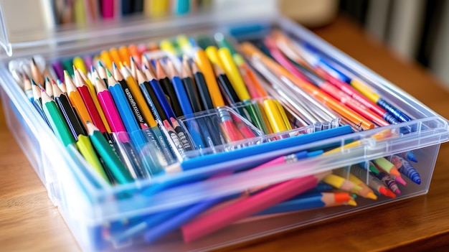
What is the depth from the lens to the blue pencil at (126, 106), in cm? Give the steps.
Opposite edges: (106, 71), (143, 148)
Physical size parallel to the image plane ≈ 8.9 cm
Apparent size = √((143 - 106)² + (148 - 71)²) = 85 px
Focal length ≈ 570 px
Distance from the camera = focal length · physical size / apparent size = 570 · 8.9 / 85 = 59.7 cm
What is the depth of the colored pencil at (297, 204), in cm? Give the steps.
Opposite edges: (254, 214), (351, 198)
Physical size parallel to the image plane ≈ 9.4 cm
Apparent size = √((351 - 254)² + (214 - 198)²) = 98 px
Distance from the camera = focal length · physical size / apparent size = 570 · 9.4 / 98 = 54.7 cm
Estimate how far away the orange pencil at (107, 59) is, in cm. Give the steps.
Opposite edges: (102, 50), (111, 70)
Physical size parallel to the image plane ≈ 2.7 cm
Apparent size = √((111 - 102)² + (70 - 50)²) = 22 px
Distance from the camera = focal length · physical size / apparent size = 570 · 2.7 / 22 = 70.0 cm
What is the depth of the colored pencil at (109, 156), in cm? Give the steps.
Opposite edges: (86, 121), (128, 182)
Physical size parallel to the image plane ≈ 6.9 cm
Apparent size = √((128 - 86)² + (182 - 121)²) = 74 px
Distance from the camera = focal length · physical size / apparent size = 570 · 6.9 / 74 = 53.1 cm
